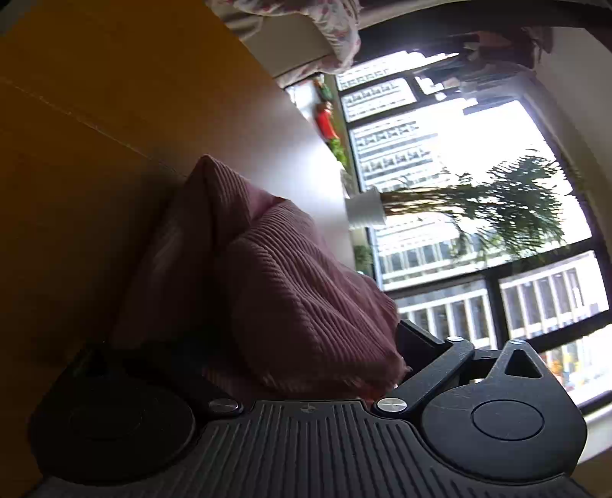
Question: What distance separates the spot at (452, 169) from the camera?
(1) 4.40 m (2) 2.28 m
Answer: 2

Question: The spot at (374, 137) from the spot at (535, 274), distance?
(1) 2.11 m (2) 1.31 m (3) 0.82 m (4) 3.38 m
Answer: 1

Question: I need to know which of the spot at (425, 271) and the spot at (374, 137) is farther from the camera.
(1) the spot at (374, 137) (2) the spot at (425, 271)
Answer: 1

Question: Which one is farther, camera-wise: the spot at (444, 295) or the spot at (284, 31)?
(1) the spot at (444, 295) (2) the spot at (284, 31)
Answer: 1

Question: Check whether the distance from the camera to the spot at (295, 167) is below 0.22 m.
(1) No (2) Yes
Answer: 1

